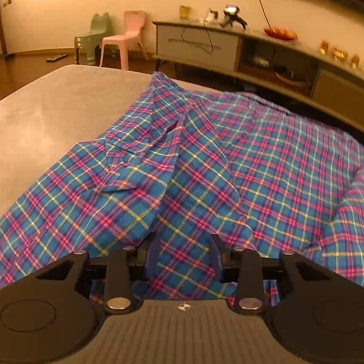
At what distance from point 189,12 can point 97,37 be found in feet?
3.30

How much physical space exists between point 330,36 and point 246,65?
674 millimetres

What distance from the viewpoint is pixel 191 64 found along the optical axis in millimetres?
1355

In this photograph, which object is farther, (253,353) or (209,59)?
(209,59)

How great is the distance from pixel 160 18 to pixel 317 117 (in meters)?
1.53

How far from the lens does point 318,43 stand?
42.85 inches

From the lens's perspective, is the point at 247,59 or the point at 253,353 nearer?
the point at 253,353

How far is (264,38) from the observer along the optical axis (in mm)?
1033

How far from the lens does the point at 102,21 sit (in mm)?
1774

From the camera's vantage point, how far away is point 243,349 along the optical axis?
0.133 feet

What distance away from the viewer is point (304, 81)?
1.12 m

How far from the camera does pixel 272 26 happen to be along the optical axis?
1.19 meters

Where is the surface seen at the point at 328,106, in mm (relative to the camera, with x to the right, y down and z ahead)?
(847, -451, 1034)

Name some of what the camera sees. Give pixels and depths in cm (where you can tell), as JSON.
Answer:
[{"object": "shirt", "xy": [291, 172]}, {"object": "pink chair", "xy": [124, 38], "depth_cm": 162.8}, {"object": "green chair", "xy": [95, 35], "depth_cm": 177.0}]

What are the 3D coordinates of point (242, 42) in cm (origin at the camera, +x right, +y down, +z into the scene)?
(35.5, -84.0, 110.8)

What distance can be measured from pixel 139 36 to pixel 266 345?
223.1cm

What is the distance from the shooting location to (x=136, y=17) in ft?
5.33
